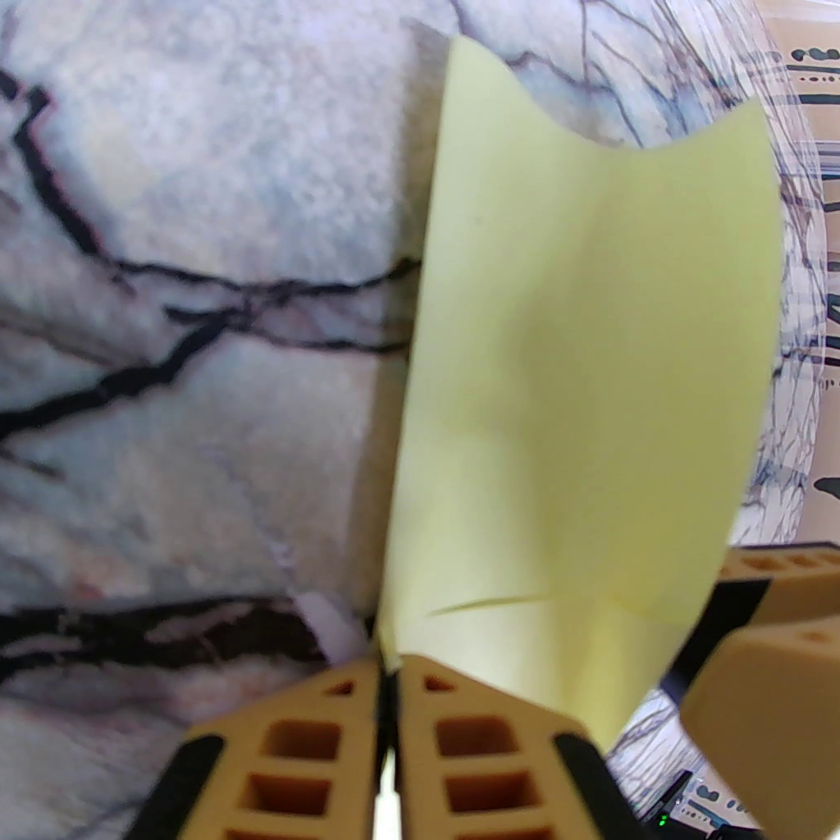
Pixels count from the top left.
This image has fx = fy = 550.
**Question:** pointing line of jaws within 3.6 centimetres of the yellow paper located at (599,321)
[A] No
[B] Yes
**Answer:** A

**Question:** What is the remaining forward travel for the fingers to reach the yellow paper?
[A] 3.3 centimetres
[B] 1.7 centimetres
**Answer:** A

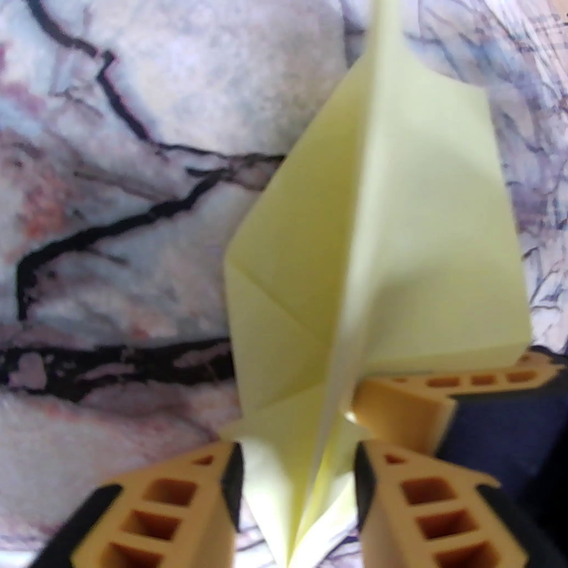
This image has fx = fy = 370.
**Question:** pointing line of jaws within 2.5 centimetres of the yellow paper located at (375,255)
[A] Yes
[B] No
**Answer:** B

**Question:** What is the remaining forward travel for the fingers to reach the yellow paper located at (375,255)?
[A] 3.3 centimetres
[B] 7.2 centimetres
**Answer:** A

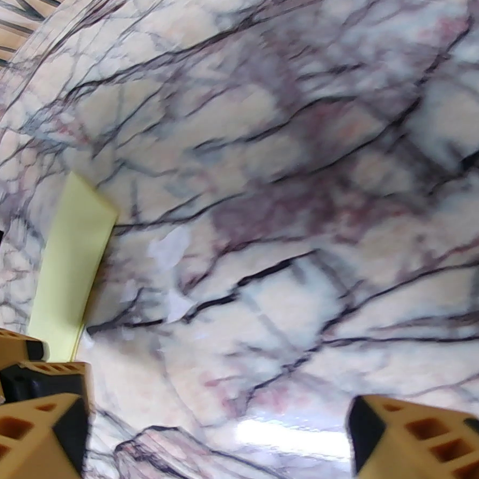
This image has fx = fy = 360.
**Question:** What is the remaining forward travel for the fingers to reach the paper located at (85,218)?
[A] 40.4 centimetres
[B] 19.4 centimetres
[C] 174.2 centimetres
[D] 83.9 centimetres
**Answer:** B

